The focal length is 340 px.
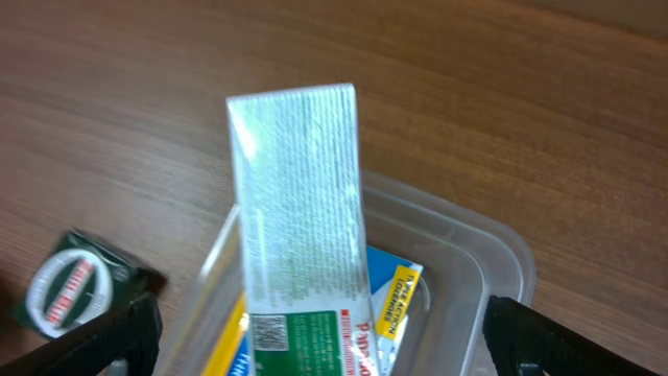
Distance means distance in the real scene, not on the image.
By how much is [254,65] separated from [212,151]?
88mm

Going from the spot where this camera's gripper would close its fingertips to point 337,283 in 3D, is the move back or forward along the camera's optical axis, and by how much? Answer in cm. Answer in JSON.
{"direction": "forward", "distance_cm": 2.9}

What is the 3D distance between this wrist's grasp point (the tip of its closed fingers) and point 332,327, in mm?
34

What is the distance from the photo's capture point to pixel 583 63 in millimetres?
284

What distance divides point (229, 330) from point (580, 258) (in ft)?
0.781

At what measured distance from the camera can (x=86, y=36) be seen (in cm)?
32.0

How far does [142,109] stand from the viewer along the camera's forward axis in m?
0.292

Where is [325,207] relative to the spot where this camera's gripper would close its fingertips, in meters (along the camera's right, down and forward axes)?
(-0.002, -0.027, 0.031)

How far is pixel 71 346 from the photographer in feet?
0.207

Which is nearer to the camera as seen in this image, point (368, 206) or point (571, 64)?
point (368, 206)

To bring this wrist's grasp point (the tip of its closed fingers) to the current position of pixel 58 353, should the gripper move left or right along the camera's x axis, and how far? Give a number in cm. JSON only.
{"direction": "left", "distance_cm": 4.9}

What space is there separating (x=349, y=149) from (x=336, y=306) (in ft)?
0.190

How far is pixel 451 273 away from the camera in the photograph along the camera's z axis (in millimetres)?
238

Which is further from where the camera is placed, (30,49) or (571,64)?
(30,49)

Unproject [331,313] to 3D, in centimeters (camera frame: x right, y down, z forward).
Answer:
(0.0, 4.7, 12.4)

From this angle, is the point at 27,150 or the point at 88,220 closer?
the point at 88,220

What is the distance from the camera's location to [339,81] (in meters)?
0.290

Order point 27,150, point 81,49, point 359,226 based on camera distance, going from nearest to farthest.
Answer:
point 359,226
point 27,150
point 81,49

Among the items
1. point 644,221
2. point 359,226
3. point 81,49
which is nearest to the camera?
point 359,226

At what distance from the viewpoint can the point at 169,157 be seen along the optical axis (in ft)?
0.907

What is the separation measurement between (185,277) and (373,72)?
0.729 feet

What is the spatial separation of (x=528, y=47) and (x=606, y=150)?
107 millimetres

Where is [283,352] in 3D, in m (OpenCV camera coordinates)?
(-0.018, 0.062, 0.126)

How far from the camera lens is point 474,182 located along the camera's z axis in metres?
0.258

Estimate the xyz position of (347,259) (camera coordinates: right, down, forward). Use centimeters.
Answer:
(0.6, 2.7, 12.4)

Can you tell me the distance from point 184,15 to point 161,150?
0.464ft

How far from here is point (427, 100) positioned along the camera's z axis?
0.922 ft
